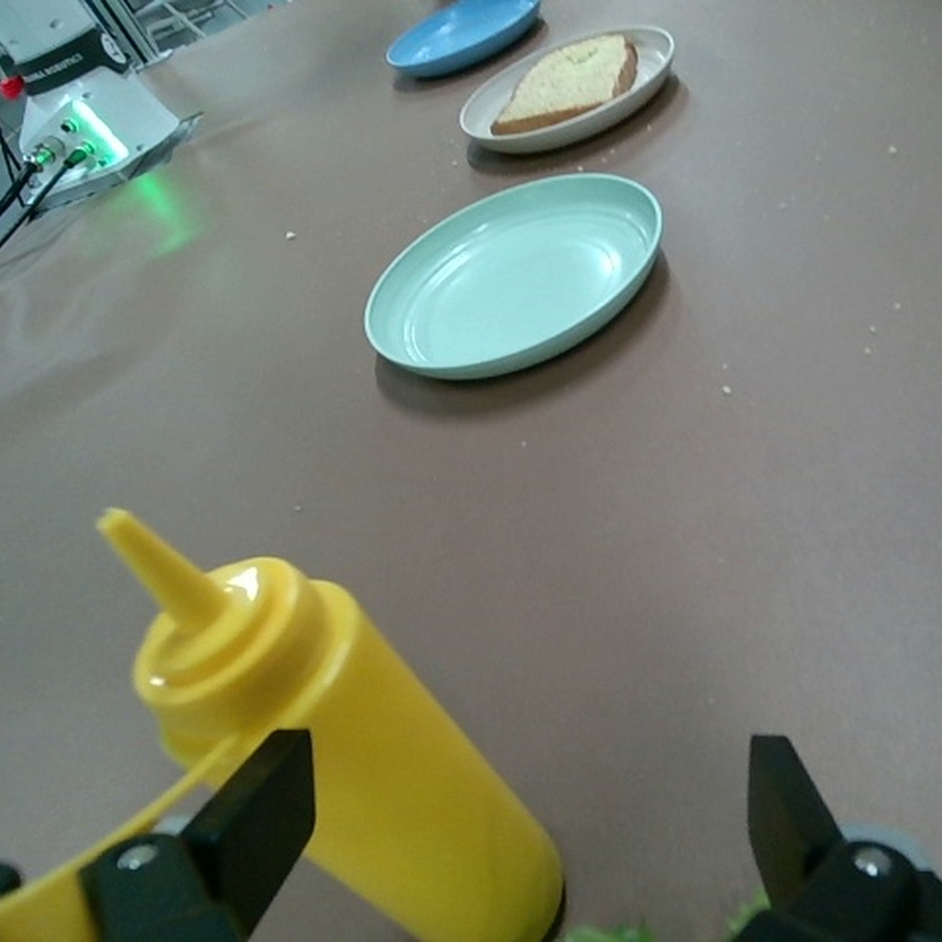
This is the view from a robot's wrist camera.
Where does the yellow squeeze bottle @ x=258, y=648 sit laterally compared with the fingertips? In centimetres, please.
5.7 centimetres left
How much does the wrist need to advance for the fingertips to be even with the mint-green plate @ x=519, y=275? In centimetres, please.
36.0 centimetres
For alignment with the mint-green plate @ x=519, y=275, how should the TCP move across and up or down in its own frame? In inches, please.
1.2 inches left / 5.9 inches up
